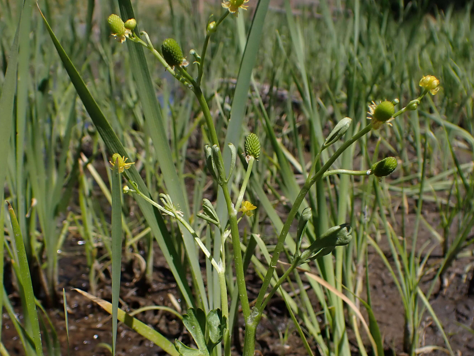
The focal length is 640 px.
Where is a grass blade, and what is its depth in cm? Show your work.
Pixel: (131, 173)
Edge pixels: (40, 11), (191, 303)
Span in pixels = √((191 - 40)² + (303 - 11)²) = 329 px
True span ≈ 13.6 cm
Distance from the camera = focal length · true span / span in pixels = 640 · 13.6 / 329 = 26.5 cm
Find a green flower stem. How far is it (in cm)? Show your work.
Pixel: (298, 204)
Edge pixels: (257, 315), (369, 123)
Span in pixels = √((369 - 257)² + (315 - 123)²) = 222 px
True span ≈ 7.6 cm
Distance from the camera = focal length · true span / span in pixels = 640 · 7.6 / 222 = 21.9 cm
